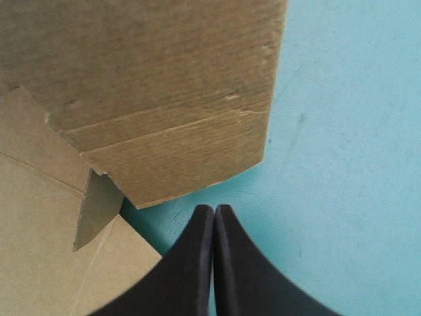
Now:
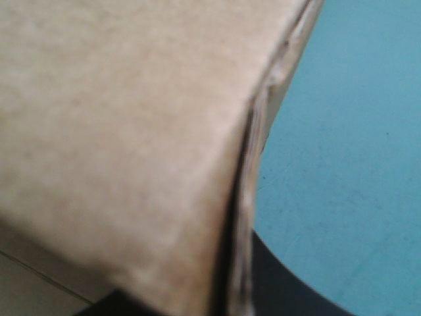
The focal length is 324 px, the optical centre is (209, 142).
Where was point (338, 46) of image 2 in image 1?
out of view
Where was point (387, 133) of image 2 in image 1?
out of view
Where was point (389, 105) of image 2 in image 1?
out of view
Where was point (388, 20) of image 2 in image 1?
out of view
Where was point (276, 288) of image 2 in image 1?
on the gripper
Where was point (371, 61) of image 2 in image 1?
out of view
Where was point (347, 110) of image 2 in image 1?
out of view
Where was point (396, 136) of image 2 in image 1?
out of view
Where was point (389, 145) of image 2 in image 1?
out of view
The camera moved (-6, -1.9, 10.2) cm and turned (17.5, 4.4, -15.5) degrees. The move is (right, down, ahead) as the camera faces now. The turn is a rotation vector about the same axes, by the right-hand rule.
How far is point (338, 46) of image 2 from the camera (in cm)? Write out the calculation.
Match in image 1: out of view, so can't triangulate
Depth by eye ≈ 32.8 cm
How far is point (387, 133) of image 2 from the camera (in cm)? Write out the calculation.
Match in image 1: out of view, so can't triangulate
Depth by eye ≈ 27.8 cm
